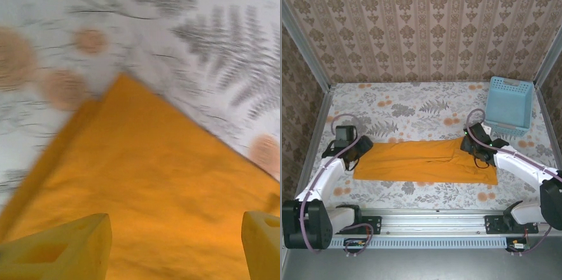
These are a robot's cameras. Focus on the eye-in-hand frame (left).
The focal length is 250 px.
1. How far does the arm still need to advance before the fingertips are even with the t-shirt at (x=157, y=189)? Answer in inches. Number only.
2.7
2. What is the lateral distance, with direction, from the gripper tips to the t-shirt at (x=157, y=189)? Answer in inches.
0.5 to the left
